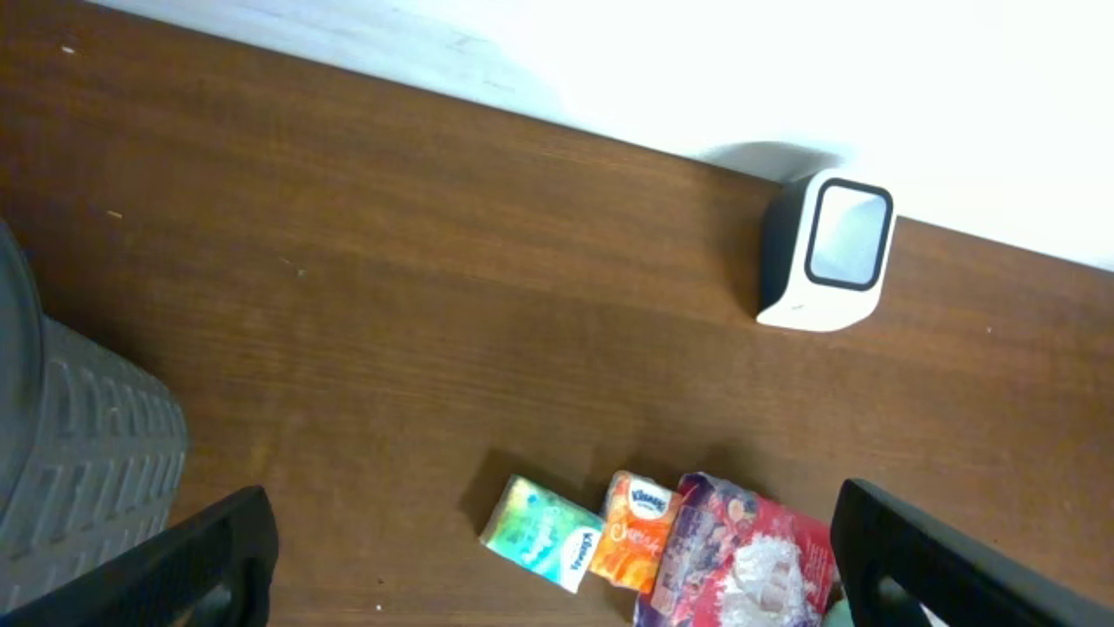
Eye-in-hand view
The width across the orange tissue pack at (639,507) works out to five centimetres.
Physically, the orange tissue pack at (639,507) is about eight centimetres in length.
